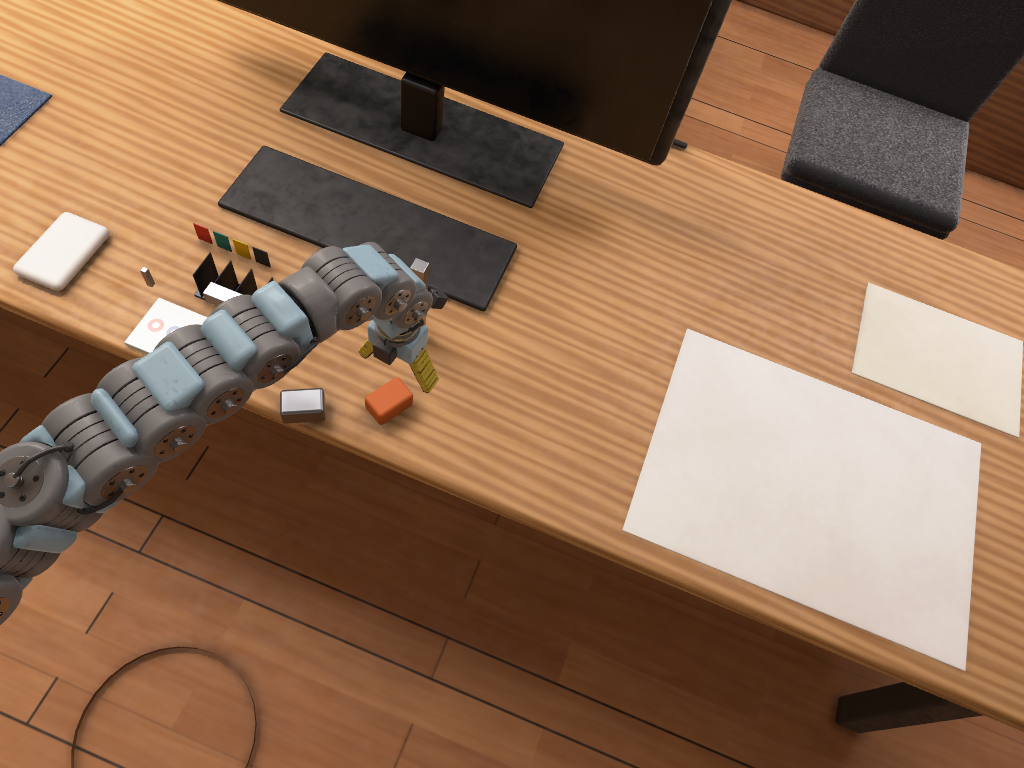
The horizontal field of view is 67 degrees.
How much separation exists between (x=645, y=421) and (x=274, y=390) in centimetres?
81.7

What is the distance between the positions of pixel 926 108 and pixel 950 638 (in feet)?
6.344

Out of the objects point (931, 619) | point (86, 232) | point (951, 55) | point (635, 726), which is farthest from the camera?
point (951, 55)

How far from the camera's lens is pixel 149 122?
6.400 ft

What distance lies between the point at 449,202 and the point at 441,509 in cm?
93.5

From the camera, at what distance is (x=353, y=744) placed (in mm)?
2013

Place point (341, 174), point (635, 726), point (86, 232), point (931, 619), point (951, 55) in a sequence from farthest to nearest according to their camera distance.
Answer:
point (951, 55), point (635, 726), point (341, 174), point (86, 232), point (931, 619)

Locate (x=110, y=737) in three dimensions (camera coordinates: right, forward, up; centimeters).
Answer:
(-102.1, 194.9, -89.9)

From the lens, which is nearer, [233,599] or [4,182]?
[4,182]

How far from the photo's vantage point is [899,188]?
8.106 ft

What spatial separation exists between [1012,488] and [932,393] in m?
0.272

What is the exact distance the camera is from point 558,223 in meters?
1.968

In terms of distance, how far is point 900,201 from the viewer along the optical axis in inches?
96.71

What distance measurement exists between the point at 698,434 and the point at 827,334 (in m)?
0.475

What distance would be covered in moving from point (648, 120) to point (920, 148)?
137.7cm

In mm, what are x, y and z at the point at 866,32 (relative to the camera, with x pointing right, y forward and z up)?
(1179, 2551, 1169)

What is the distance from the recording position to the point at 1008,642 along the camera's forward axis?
1589 mm

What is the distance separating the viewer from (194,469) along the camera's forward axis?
7.566ft

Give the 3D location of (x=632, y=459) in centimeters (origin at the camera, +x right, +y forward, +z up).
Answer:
(26.4, 167.6, -16.5)

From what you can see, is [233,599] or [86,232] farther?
[233,599]

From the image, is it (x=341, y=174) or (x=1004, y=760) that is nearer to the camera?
(x=341, y=174)

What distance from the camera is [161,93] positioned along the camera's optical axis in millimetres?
2002

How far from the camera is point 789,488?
168.8 centimetres
